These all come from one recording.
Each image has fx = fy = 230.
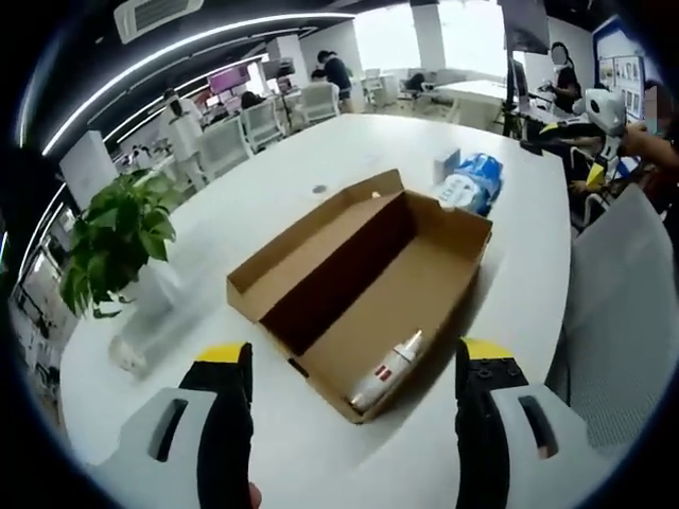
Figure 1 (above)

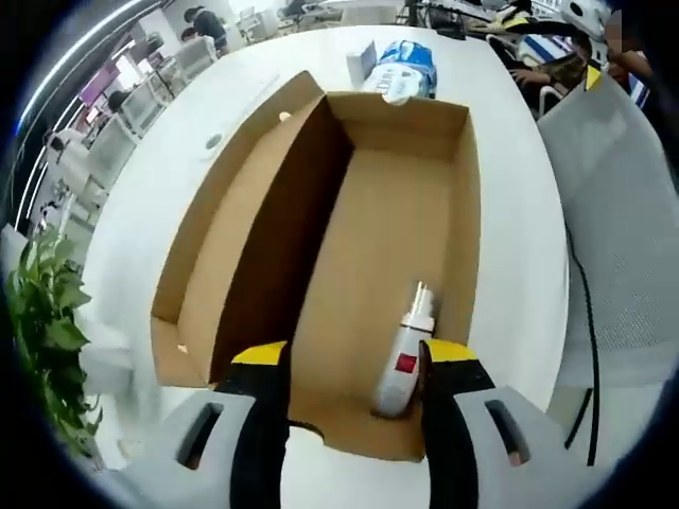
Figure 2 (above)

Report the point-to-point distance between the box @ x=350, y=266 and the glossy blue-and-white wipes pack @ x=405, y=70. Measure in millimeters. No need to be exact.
277
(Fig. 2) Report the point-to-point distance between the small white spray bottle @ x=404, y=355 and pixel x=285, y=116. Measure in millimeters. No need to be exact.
294
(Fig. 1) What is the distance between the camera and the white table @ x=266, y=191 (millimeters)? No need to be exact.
629
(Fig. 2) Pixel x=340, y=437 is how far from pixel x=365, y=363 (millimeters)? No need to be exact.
88
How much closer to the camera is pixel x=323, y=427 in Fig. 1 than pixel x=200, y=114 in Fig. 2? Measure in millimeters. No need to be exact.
219
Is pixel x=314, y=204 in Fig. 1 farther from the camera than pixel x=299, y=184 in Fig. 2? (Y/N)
Y
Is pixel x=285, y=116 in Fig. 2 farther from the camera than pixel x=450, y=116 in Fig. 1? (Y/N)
N
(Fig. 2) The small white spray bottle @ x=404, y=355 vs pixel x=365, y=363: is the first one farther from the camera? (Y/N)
N
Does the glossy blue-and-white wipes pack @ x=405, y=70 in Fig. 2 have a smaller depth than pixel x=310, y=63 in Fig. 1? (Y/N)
Y
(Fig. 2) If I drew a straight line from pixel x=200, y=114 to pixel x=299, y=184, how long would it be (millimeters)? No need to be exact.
510
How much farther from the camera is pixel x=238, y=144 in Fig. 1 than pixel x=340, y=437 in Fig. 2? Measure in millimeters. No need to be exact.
1617
